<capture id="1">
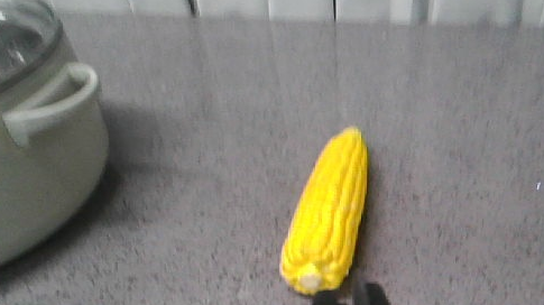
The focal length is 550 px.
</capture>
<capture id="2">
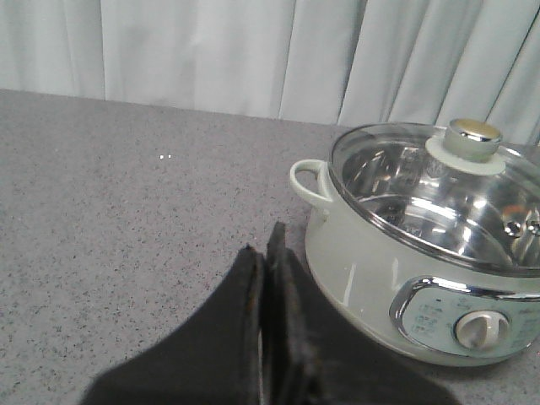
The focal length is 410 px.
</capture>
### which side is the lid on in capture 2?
right

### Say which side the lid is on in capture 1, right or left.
left

